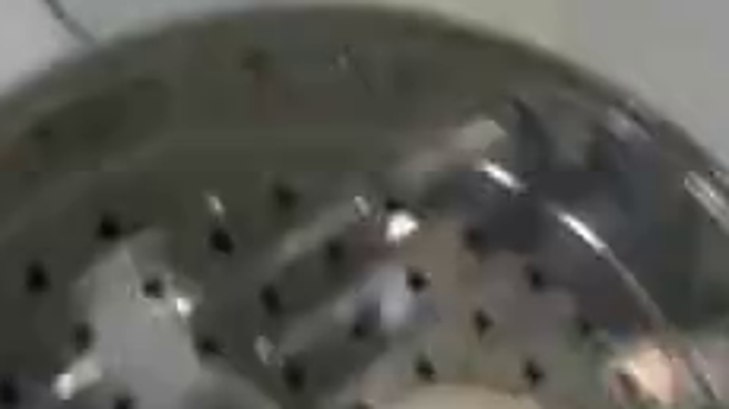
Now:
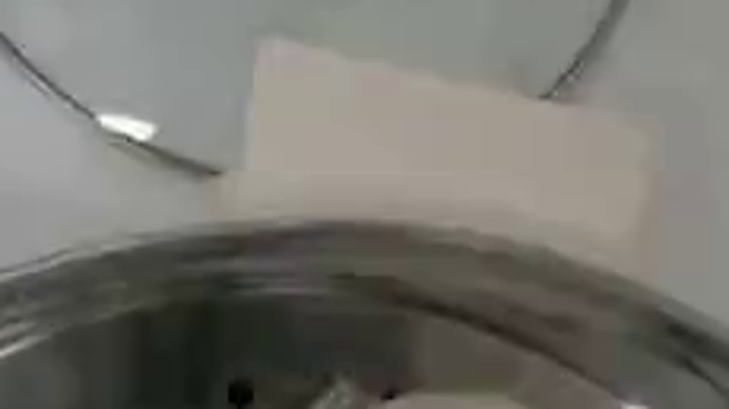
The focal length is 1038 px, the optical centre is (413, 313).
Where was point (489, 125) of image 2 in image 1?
out of view
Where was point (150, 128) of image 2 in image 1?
hidden
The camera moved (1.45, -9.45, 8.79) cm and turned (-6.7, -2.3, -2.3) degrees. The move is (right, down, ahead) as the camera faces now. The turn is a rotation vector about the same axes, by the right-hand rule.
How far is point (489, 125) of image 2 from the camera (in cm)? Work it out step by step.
Match in image 1: out of view, so can't triangulate
Estimated depth ≈ 18.8 cm
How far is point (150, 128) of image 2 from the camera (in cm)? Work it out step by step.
Match in image 1: hidden, so can't triangulate
Estimated depth ≈ 36.9 cm
